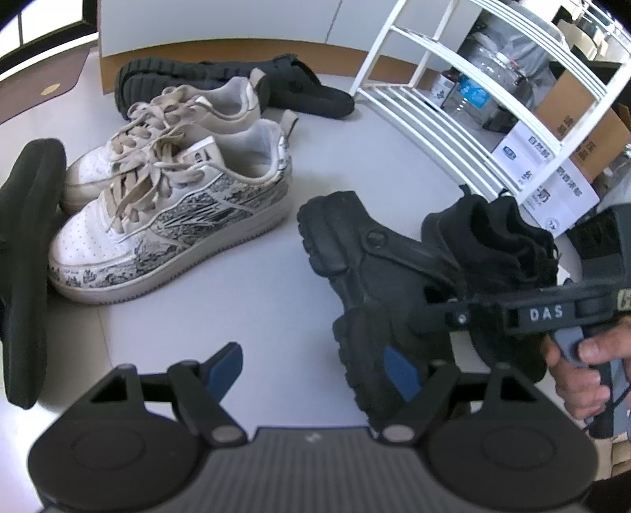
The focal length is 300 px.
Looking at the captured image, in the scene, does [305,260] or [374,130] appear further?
[374,130]

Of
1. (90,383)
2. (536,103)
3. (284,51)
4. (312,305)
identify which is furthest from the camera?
(536,103)

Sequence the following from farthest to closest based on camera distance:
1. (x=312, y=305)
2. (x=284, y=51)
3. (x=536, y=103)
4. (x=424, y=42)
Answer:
(x=536, y=103)
(x=284, y=51)
(x=424, y=42)
(x=312, y=305)

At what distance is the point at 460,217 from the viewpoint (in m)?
0.30

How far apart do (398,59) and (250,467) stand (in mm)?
834

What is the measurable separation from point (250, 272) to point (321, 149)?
232 mm

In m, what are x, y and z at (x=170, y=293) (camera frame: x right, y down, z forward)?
(-0.130, 0.013, 0.243)

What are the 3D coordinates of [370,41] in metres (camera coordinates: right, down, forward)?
(0.128, -0.543, 0.497)

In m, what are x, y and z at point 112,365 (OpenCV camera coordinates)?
(-0.172, 0.074, 0.198)

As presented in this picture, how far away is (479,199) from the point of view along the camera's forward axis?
0.30 metres

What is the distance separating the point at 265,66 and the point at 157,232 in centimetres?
33.9

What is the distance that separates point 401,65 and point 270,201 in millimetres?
658

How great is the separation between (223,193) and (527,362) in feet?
1.23

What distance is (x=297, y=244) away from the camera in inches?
12.06

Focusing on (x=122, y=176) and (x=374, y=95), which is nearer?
(x=122, y=176)

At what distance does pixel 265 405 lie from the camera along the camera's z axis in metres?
0.22

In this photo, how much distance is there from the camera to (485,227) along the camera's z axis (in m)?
0.32

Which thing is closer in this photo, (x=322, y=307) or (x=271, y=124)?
(x=271, y=124)

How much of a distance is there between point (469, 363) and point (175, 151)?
0.38 metres

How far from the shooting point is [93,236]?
19.1 cm

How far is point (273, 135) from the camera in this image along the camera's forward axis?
0.24 meters

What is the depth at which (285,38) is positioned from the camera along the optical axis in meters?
0.43

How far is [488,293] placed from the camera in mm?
292
